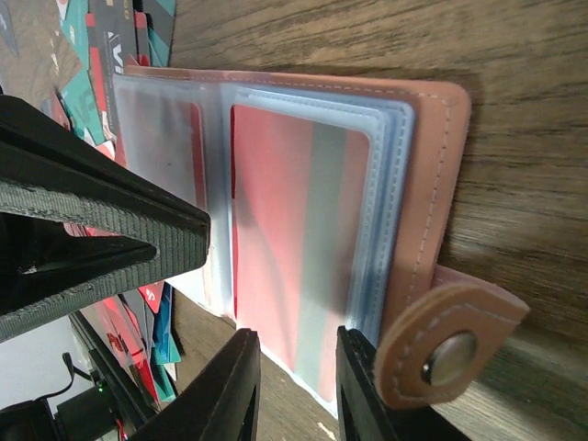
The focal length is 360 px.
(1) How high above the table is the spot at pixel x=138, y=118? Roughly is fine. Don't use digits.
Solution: two centimetres
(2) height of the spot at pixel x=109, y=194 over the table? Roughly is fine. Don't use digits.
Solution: five centimetres
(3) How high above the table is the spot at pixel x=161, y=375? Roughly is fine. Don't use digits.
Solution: zero centimetres
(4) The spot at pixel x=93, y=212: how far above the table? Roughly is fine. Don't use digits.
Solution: five centimetres
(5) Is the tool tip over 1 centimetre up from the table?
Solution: yep
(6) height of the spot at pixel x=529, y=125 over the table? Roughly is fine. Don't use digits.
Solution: zero centimetres
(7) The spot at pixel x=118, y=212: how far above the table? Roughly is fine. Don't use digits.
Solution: five centimetres
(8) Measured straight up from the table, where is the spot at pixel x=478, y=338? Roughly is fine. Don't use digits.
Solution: two centimetres
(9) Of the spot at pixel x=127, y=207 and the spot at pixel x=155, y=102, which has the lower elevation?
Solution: the spot at pixel x=155, y=102
